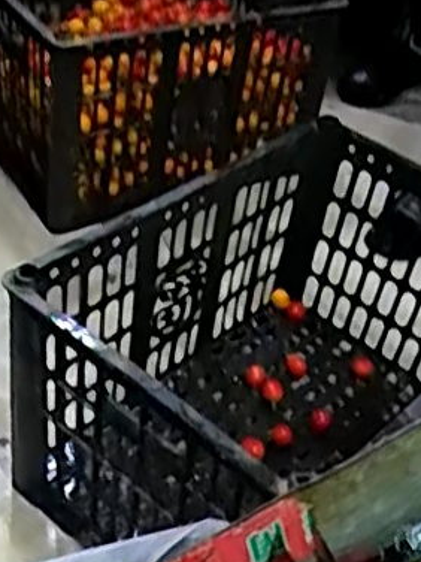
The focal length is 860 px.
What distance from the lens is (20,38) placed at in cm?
121.4

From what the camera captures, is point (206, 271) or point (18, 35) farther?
point (18, 35)

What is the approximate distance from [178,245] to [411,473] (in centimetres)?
54.3

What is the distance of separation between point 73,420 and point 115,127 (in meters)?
0.512

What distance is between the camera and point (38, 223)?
127.0cm

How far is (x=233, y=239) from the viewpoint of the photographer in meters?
1.000

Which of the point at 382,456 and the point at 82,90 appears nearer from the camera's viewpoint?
the point at 382,456

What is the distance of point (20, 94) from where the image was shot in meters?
1.266

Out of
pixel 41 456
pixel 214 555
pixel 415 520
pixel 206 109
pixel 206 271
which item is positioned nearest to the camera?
pixel 214 555

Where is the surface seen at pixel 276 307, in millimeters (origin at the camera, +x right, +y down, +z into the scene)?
(88, 36, 1151)

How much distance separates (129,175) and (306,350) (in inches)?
15.23

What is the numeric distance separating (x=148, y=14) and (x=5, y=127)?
0.271 metres

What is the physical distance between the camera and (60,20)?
54.27 inches

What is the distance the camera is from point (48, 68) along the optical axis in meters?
1.178

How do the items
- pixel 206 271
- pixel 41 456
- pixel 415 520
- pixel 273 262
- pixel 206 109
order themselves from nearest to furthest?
1. pixel 415 520
2. pixel 41 456
3. pixel 206 271
4. pixel 273 262
5. pixel 206 109

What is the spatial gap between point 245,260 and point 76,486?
1.131ft

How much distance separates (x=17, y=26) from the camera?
118.5cm

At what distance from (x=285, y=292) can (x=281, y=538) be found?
0.762m

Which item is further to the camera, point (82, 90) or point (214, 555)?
point (82, 90)

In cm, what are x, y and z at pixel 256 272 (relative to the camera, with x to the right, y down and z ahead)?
(5.6, -0.9, 108.4)

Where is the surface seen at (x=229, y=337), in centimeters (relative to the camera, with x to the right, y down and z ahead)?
(2.4, 7.2, 109.8)

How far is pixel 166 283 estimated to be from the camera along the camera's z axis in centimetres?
93.1

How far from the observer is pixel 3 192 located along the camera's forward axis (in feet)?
4.230
